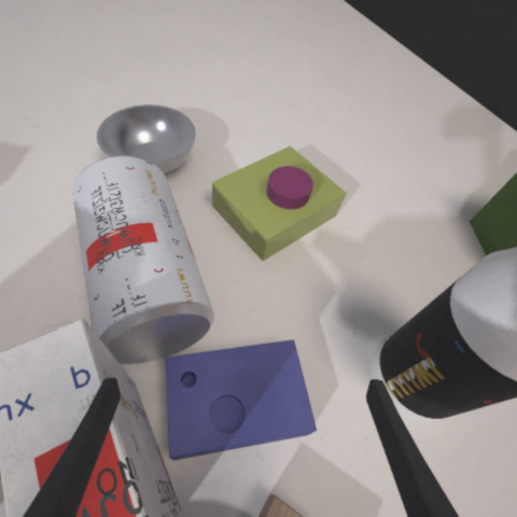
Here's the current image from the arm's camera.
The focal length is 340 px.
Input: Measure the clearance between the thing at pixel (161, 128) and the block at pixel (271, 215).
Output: Around 1.5 inches.
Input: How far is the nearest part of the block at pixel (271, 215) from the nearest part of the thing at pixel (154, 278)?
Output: Around 1.3 inches.
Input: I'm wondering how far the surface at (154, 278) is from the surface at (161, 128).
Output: Around 8.0 inches.
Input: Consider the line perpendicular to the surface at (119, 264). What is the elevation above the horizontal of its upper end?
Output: Around 73°.
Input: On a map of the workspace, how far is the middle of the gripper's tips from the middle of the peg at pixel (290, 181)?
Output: Around 6.7 inches.
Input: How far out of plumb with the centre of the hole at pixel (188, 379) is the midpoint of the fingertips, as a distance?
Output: Around 1.3 inches.
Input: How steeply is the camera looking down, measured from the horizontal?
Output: Around 56°.
